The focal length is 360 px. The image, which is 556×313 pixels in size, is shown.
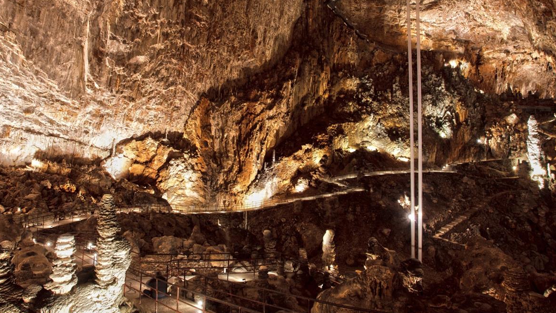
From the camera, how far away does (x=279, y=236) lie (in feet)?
53.8

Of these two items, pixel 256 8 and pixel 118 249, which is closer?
pixel 118 249

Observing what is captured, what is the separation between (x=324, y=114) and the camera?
78.8ft

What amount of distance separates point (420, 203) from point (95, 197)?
1348cm

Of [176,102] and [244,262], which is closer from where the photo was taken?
[244,262]

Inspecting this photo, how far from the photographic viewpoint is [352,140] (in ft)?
74.4

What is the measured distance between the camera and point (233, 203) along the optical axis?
2087cm

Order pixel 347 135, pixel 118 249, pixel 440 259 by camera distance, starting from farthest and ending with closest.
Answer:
pixel 347 135, pixel 440 259, pixel 118 249

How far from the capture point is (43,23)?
12.2 meters

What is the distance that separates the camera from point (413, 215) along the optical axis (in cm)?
1111

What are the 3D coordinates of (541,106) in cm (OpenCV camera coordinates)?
(1954, -375, 2792)

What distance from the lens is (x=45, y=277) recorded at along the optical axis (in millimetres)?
7981

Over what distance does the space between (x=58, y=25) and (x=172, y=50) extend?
5.50 metres

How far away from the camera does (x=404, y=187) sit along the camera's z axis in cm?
1809

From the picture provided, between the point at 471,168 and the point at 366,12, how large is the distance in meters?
12.3

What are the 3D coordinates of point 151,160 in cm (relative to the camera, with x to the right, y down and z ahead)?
(-715, 24, 1960)

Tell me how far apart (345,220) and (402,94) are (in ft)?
36.7

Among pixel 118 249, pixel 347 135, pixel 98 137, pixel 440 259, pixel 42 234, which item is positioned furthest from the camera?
pixel 347 135

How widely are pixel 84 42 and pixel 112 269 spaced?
10779 millimetres

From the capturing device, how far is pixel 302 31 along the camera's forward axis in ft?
80.4

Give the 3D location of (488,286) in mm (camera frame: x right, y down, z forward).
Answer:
(5764, 3579, 10180)

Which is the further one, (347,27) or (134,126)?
(347,27)

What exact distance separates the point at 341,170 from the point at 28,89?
15.9m
